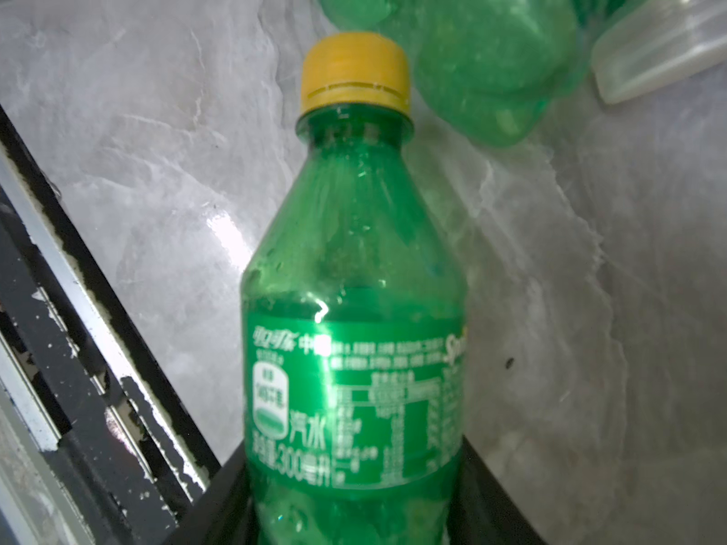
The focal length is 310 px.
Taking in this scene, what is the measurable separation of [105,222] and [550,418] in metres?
0.20

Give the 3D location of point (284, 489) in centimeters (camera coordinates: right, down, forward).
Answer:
(-1.6, 4.2, 6.2)

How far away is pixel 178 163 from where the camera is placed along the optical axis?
0.13 m

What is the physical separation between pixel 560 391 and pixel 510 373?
1.8 centimetres

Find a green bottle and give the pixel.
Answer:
(353, 283)

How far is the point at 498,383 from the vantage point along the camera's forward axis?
11.8cm

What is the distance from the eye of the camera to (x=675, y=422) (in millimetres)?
114

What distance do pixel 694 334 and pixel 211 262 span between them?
182 millimetres

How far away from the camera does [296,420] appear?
0.199 ft

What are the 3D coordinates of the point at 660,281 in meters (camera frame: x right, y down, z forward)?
(0.105, 0.003, 0.114)

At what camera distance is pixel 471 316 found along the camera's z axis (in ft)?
0.39

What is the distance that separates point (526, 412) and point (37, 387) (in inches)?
8.41

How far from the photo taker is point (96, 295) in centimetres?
13.2

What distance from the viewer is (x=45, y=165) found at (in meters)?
0.13

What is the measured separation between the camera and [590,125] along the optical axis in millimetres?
114

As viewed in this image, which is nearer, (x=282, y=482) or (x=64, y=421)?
(x=282, y=482)

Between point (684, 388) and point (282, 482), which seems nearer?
point (282, 482)
